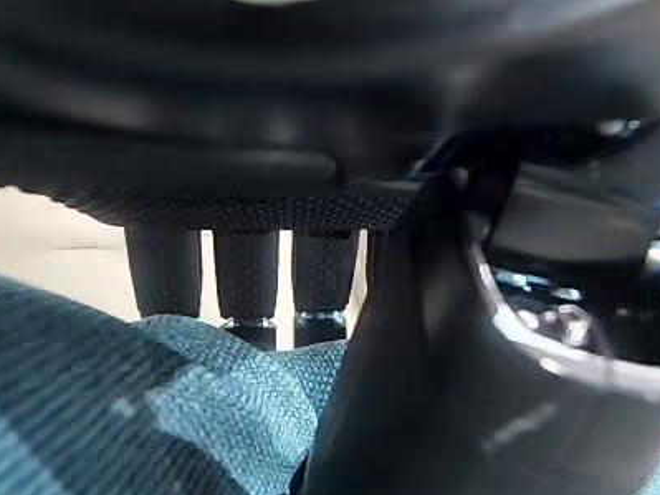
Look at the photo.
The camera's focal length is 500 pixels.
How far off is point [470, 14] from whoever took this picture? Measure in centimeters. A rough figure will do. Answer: 5 centimetres
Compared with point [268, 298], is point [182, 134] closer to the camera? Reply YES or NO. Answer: YES
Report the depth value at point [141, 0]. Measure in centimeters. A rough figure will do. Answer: 5 centimetres
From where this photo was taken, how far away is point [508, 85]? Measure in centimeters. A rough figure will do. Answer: 6 centimetres
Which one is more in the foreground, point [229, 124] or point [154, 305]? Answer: point [229, 124]
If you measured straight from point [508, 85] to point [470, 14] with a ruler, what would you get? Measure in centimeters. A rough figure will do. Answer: 1 centimetre
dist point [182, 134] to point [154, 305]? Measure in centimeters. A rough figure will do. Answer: 8 centimetres
